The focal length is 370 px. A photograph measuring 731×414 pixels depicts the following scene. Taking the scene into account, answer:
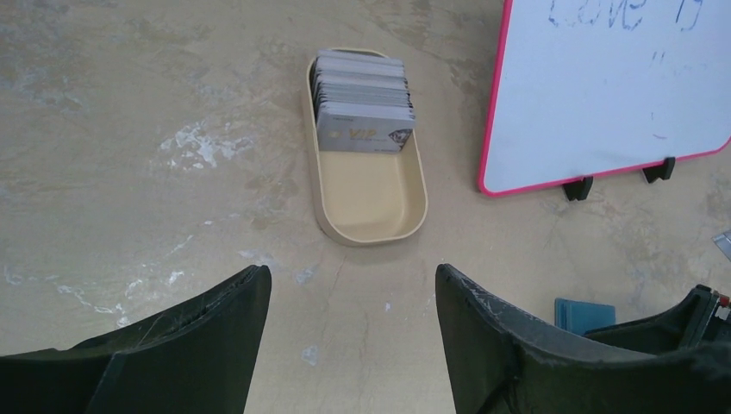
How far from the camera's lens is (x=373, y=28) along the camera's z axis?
424 millimetres

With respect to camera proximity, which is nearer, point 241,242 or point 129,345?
point 129,345

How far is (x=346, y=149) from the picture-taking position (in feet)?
1.22

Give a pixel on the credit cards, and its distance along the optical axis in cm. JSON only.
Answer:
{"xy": [362, 102], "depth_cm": 33.3}

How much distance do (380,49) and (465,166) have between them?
0.17m

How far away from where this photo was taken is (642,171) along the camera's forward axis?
52.4 cm

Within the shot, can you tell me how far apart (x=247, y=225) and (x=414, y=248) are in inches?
6.50

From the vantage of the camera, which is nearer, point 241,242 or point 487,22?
point 241,242

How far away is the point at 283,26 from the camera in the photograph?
0.39 m

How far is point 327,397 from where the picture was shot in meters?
0.33

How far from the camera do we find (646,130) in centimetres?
44.8

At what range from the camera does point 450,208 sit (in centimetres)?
40.7

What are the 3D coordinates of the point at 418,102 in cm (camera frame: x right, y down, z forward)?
(5.4, -12.4, 42.3)

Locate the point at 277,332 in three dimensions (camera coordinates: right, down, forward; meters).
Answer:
(-0.082, 0.106, 0.323)

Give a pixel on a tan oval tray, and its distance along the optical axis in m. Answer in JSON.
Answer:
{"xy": [369, 207], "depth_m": 0.374}

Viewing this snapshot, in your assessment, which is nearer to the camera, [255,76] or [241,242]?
[241,242]

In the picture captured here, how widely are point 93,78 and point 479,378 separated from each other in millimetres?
384

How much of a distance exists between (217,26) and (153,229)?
208 millimetres

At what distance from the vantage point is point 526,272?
0.42m
